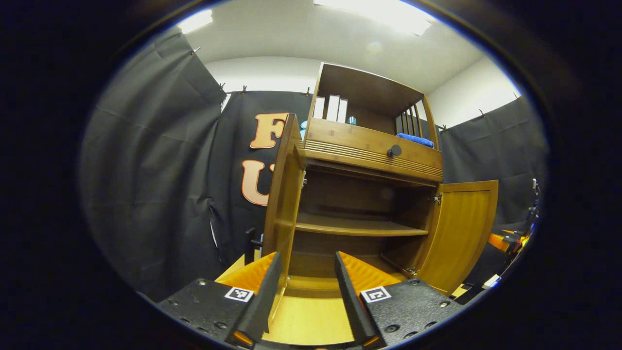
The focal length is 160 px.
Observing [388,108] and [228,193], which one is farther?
[228,193]

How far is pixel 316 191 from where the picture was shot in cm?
74.0

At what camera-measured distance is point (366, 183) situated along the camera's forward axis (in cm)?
75.9

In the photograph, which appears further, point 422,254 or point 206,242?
point 206,242

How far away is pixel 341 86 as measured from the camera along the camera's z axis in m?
0.64

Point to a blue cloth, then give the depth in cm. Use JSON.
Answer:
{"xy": [415, 139], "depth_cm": 47.3}

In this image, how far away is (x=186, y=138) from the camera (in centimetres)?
65.3

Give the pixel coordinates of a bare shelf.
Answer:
[360, 227]

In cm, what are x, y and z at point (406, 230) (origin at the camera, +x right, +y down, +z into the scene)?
(37.3, 23.0, 48.2)

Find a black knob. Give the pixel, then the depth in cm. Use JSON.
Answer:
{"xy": [393, 150], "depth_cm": 39.8}

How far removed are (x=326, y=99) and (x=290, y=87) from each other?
680 millimetres

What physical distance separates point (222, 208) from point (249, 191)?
0.24 meters

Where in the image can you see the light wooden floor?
(311, 321)

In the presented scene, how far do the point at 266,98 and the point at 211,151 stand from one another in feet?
1.96

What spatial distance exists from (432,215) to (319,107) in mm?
648

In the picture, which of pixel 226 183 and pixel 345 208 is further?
pixel 226 183

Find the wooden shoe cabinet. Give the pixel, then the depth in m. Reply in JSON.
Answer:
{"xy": [369, 146], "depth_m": 0.438}

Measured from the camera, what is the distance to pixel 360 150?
43.5 cm

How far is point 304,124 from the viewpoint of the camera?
0.98m

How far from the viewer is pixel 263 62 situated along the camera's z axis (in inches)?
41.19

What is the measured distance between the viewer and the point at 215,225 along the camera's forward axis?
0.86m

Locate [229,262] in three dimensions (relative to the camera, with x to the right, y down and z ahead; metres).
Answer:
(-0.614, 0.741, 0.906)
